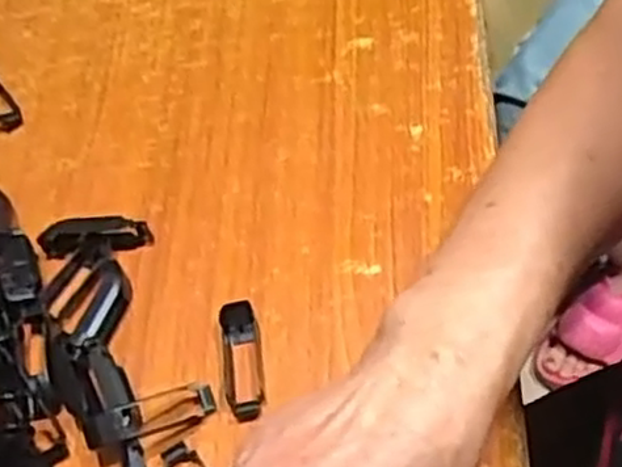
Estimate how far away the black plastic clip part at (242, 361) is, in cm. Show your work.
Edge pixels: (238, 300), (246, 422)
True size ≈ 5.7 cm
Size in the image = √((246 − 238)² + (422 − 300)²) = 122 px
Focal length ≈ 870 px
Distance = focal length × true size / size in the image = 870 × 5.7 / 122 = 40.6 cm
